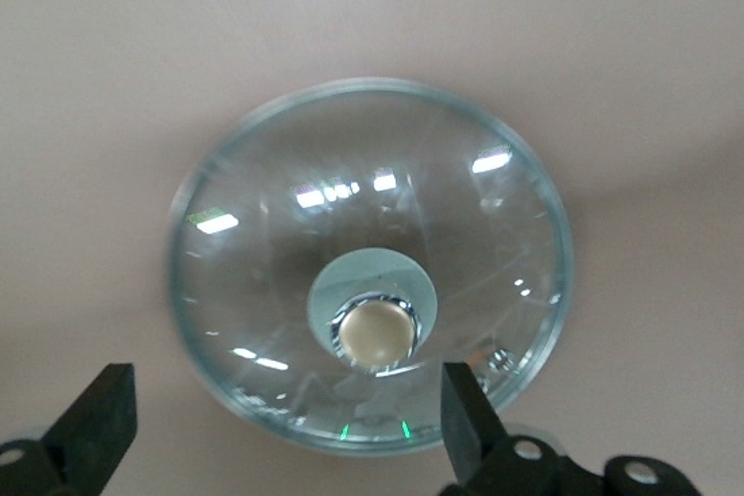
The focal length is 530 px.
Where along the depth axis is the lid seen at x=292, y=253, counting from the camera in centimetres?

31.2 centimetres.

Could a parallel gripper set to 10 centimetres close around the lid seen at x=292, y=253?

No.

